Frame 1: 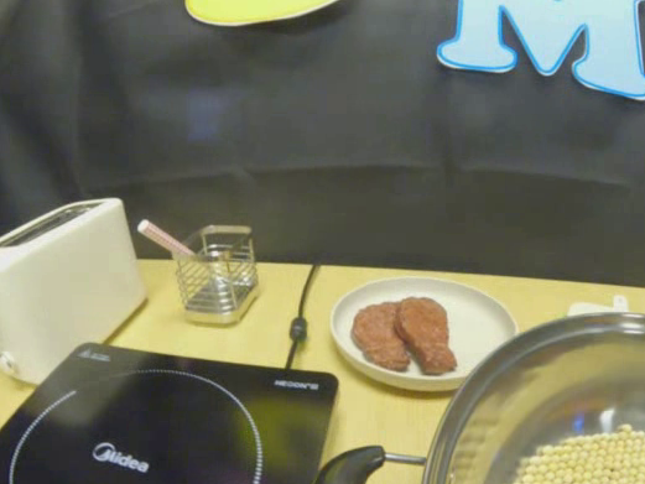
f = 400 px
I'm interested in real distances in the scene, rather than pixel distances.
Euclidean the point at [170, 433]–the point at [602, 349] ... 12.0in
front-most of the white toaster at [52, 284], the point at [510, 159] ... the white toaster at [52, 284]
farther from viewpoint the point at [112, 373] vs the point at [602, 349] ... the point at [112, 373]
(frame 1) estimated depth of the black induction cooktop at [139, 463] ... 8.4in
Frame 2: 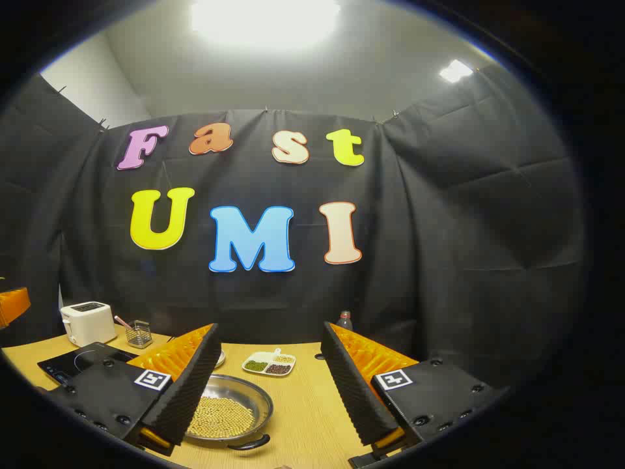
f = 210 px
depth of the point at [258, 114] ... 39.9in
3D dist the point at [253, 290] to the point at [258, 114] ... 42.8in
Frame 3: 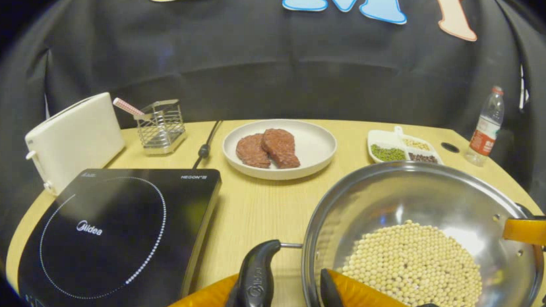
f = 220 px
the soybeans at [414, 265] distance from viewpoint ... 6.1in
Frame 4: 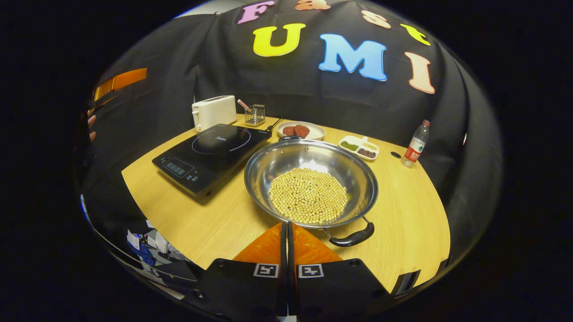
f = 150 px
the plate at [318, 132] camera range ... 25.0in
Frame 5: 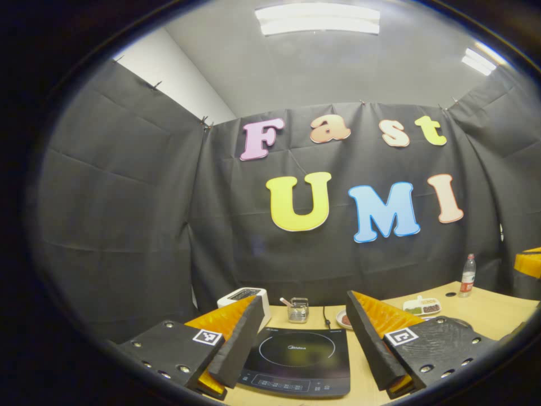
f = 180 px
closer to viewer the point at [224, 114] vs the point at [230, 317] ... the point at [230, 317]
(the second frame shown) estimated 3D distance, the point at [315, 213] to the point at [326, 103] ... 78.0in
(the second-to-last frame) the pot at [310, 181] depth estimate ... 13.7in
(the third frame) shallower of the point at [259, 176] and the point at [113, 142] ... the point at [259, 176]
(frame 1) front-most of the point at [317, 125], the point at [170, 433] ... the point at [170, 433]
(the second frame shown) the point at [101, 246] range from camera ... 25.2in
